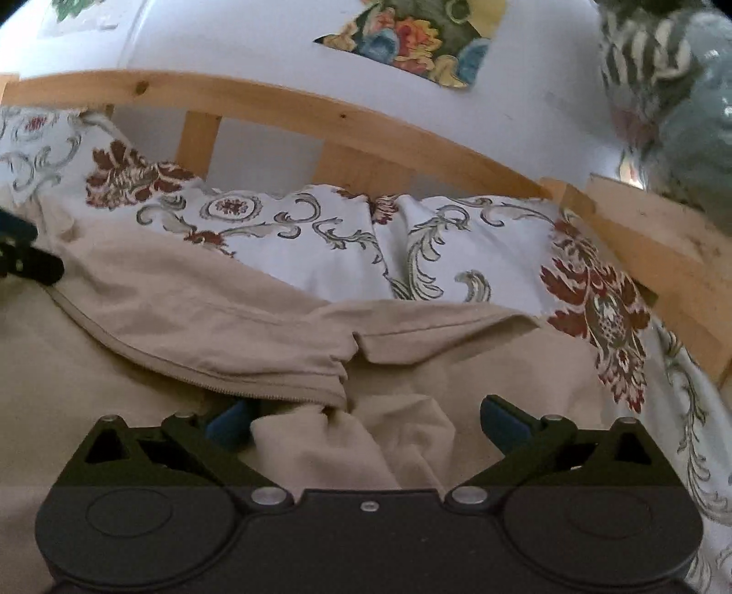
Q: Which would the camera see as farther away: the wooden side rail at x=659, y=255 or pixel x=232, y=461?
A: wooden side rail at x=659, y=255
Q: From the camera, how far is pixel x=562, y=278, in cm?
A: 23.8
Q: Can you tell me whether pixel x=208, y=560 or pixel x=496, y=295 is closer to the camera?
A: pixel x=208, y=560
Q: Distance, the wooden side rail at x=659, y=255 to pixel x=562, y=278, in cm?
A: 19.2
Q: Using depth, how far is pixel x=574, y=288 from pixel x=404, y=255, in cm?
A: 13.8
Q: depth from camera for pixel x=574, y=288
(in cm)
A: 23.4
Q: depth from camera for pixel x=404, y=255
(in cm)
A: 25.1
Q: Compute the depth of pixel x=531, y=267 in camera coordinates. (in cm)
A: 24.0
